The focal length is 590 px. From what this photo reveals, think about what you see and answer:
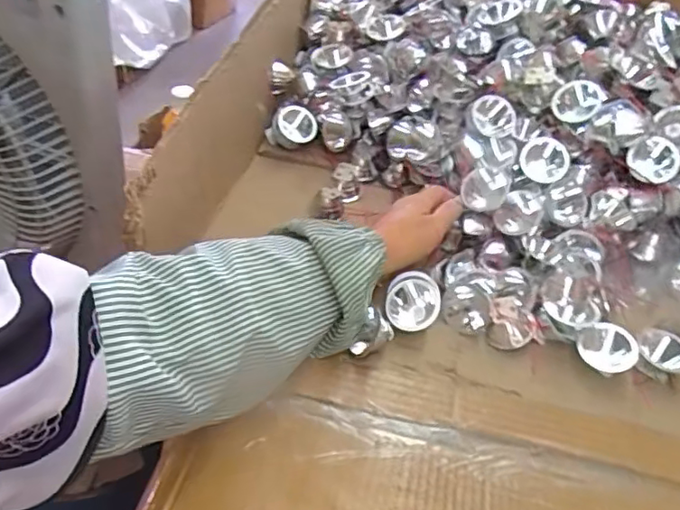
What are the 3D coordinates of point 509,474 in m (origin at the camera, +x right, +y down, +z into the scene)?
(0.120, 0.157, 0.415)

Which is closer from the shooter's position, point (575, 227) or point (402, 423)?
point (402, 423)

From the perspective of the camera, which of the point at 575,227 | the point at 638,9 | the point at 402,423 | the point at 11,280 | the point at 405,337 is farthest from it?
the point at 638,9

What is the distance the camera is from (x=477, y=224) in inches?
22.19

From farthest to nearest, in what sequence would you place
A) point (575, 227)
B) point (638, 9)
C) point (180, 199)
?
point (180, 199)
point (638, 9)
point (575, 227)

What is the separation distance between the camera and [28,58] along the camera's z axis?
19.79 inches

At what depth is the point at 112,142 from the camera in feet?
1.795

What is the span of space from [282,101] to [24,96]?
0.911ft

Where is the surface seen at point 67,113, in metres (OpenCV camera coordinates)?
(-0.247, -0.127, 0.532)

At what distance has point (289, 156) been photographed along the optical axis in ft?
2.211

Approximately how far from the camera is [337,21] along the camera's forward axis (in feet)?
2.377

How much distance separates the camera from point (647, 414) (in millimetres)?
462

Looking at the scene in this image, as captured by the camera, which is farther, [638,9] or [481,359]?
[638,9]

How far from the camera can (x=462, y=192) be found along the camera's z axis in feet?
1.790

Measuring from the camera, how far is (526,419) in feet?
1.464

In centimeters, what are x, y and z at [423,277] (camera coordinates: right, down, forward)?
(7.1, 2.0, 50.0)

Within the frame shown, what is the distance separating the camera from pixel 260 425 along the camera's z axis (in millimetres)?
424

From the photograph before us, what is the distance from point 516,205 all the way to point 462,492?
0.270 meters

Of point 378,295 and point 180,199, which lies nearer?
point 378,295

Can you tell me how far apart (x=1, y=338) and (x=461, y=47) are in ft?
1.829

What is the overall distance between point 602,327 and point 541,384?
0.070 metres

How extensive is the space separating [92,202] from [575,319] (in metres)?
0.457

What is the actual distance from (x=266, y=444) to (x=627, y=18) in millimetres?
578
